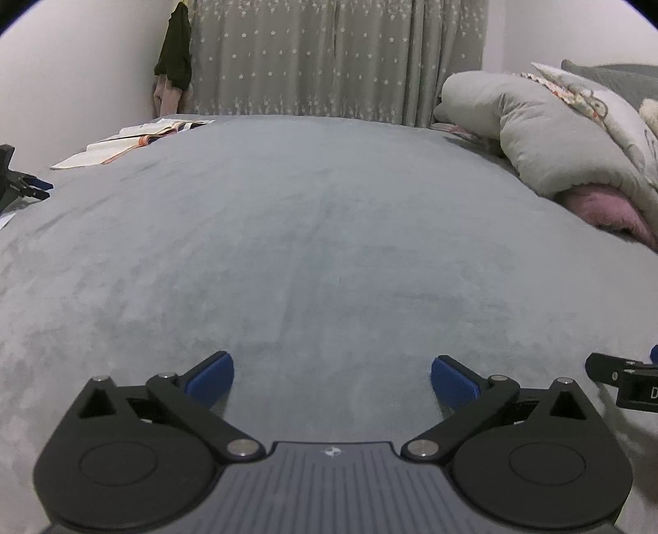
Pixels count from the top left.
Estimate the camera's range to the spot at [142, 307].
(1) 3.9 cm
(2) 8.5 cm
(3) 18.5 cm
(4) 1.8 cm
3

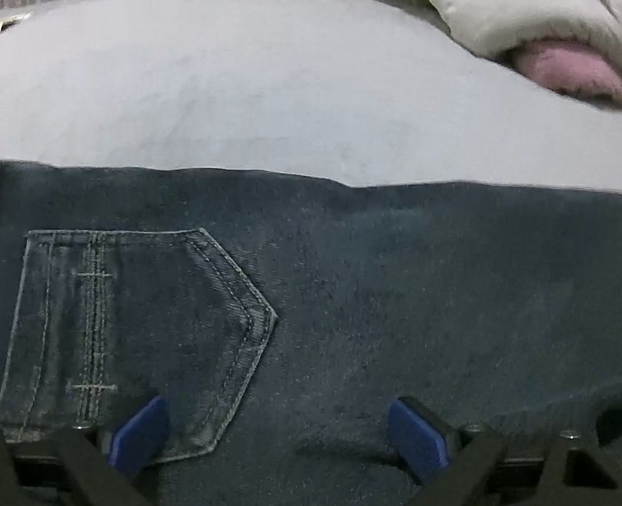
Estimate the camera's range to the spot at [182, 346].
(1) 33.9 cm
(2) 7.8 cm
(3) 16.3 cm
3

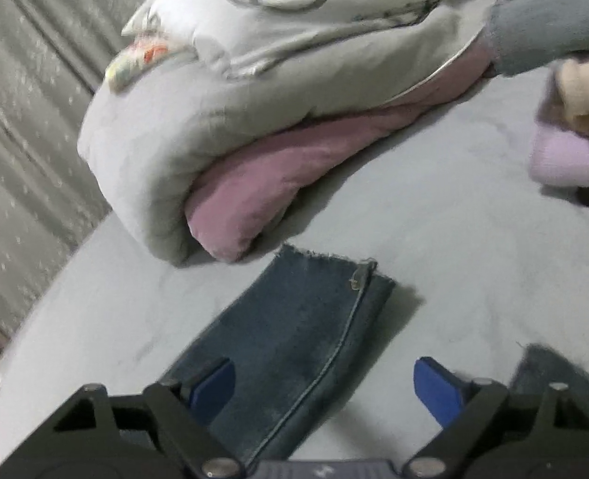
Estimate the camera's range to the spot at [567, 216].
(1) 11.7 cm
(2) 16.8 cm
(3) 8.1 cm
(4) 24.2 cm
2

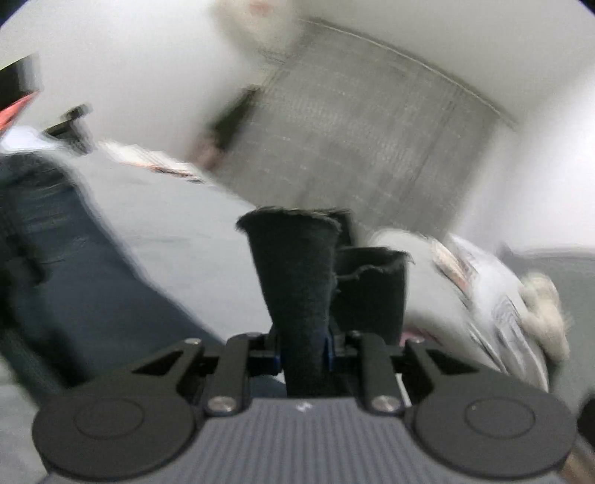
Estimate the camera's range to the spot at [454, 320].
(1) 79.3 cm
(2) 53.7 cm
2

